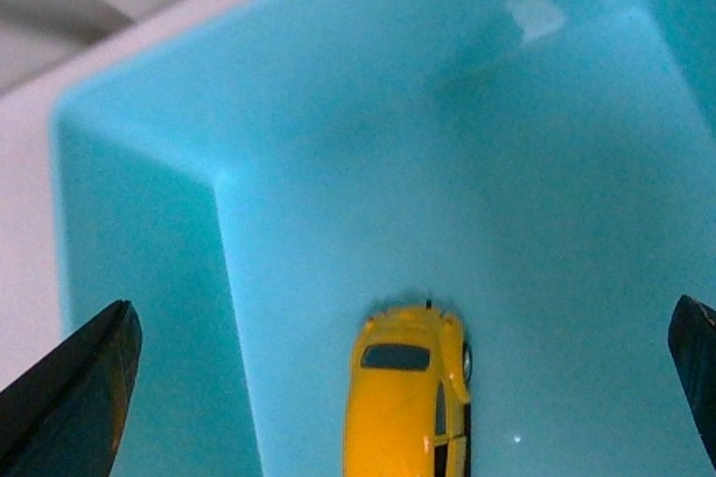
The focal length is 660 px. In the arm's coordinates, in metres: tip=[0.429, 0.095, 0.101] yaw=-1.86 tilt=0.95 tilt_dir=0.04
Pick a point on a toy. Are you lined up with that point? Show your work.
Toy: at (405, 428)
Where the gripper would land, going straight down: (536, 370)
Offset right in the picture ≈ -0.042 m
Offset up in the picture ≈ -0.021 m
Picture right, in the arm's axes = (cos(yaw), sin(yaw)) = (cos(-1.86), sin(-1.86)) = (-0.285, -0.958)
Picture up, in the arm's axes = (-sin(yaw), cos(yaw)) = (0.958, -0.285)
Move = offset right * picture right + offset up * picture up = -0.042 * (-0.285, -0.958) + (-0.021) * (0.958, -0.285) = (-0.008, 0.046) m
New position = tip + move = (0.429, 0.095) + (-0.008, 0.046) = (0.421, 0.141) m
Distance to move = sqrt((-0.008)^2 + 0.046^2) = 0.047 m
Lined up (within 0.02 m)? 0.047 >= 0.02, so no
